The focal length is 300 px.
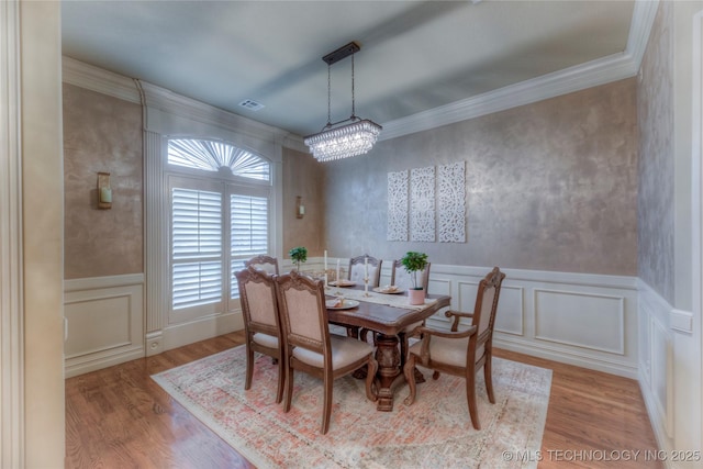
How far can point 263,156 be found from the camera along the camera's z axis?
15.0 feet

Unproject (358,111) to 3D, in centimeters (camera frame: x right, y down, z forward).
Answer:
(10, -166, 411)

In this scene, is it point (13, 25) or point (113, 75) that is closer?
point (13, 25)

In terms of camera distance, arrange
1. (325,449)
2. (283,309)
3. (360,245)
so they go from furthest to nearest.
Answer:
(360,245) > (283,309) > (325,449)

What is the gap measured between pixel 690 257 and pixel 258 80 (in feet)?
12.0

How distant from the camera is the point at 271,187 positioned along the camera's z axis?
4.70 m

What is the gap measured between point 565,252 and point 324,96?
317 cm

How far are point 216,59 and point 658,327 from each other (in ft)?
13.5

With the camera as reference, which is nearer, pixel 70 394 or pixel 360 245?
pixel 70 394

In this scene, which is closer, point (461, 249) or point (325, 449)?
point (325, 449)

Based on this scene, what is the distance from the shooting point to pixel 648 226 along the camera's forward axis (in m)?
2.38

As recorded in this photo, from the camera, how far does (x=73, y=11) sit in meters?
2.23

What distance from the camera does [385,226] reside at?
4.57 meters

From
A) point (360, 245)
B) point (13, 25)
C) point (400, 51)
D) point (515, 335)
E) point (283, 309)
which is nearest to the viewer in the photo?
point (13, 25)

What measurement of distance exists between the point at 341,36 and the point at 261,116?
6.86ft

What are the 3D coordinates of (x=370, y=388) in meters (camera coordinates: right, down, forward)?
(0.15, 1.23, 2.43)

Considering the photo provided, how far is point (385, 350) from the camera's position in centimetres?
250

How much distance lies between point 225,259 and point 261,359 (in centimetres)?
150

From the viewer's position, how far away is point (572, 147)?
3.14 metres

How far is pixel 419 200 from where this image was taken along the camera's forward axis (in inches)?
165

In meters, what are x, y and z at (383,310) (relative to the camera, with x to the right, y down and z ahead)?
(0.26, 0.61, 2.46)

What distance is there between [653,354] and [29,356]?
3406 millimetres

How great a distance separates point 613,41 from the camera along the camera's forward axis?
261 cm
